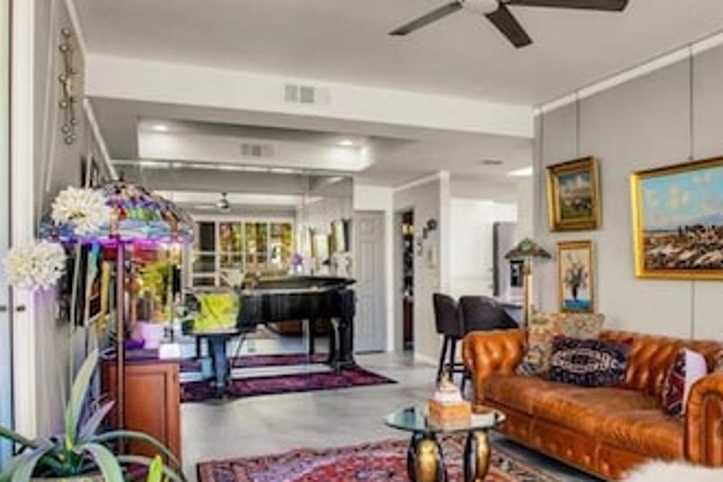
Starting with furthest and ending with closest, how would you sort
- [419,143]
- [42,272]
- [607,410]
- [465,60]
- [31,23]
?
[419,143] > [465,60] > [607,410] > [31,23] > [42,272]

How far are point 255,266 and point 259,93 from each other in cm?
936

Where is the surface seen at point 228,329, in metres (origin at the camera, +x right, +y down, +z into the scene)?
(-1.18, 0.85, 6.57)

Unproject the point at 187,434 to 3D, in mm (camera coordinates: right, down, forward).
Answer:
(-1293, 1509, 5439)

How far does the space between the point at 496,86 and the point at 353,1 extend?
2011 millimetres

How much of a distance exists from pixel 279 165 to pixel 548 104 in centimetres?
386

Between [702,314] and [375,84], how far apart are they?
3.19 meters

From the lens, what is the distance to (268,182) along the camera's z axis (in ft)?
37.8

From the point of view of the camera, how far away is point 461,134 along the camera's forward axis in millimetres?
6203

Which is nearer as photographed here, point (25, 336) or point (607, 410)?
point (25, 336)

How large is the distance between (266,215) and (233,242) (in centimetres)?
87

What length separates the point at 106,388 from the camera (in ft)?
13.6

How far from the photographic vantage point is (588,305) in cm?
549

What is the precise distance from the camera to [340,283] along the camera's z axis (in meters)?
9.03

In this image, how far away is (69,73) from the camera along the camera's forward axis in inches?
156

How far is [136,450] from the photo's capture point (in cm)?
407

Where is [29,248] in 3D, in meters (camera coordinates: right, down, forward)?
(-1.08, 0.03, 2.50)

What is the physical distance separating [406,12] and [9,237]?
245cm

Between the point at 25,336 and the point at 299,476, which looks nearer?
the point at 25,336

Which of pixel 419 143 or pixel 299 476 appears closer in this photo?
pixel 299 476

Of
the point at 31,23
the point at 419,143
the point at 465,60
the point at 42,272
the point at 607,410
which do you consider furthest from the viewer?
the point at 419,143

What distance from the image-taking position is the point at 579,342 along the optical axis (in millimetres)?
4542

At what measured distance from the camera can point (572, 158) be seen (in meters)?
5.72
